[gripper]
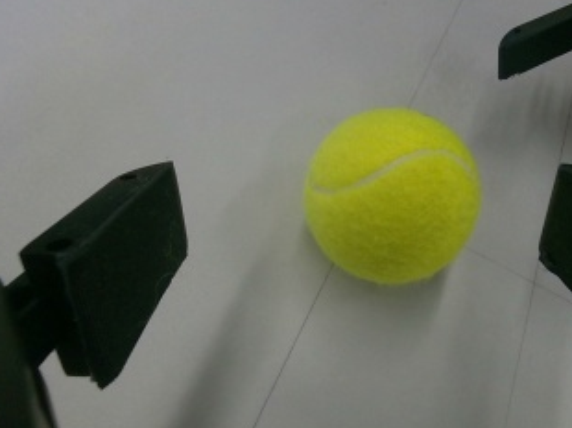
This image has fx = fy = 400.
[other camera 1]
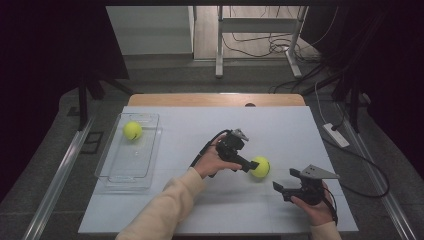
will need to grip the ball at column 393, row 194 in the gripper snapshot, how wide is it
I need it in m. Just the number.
0.062

